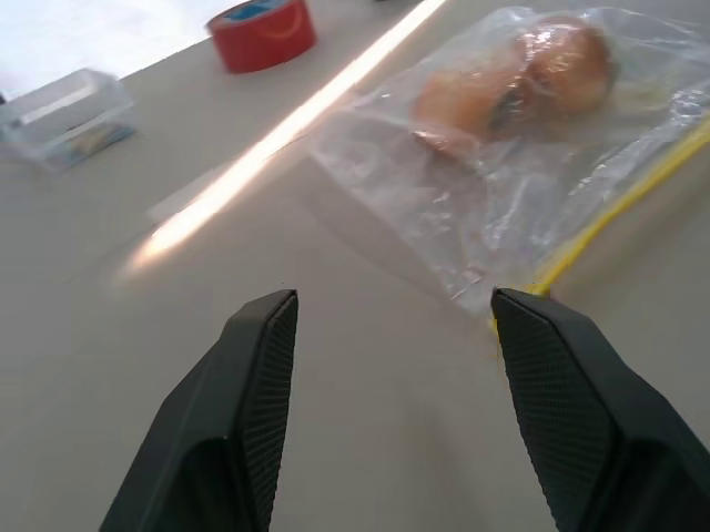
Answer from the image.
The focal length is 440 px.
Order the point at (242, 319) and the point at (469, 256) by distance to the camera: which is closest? The nearer to the camera, of the point at (242, 319) and the point at (469, 256), is the point at (242, 319).
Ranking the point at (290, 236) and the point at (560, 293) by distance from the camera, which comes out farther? Of the point at (290, 236) and the point at (560, 293), the one with the larger depth is the point at (290, 236).
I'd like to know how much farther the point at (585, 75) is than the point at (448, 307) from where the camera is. Behind the point at (448, 307), at a greater camera distance, sits the point at (585, 75), by 6.3cm.
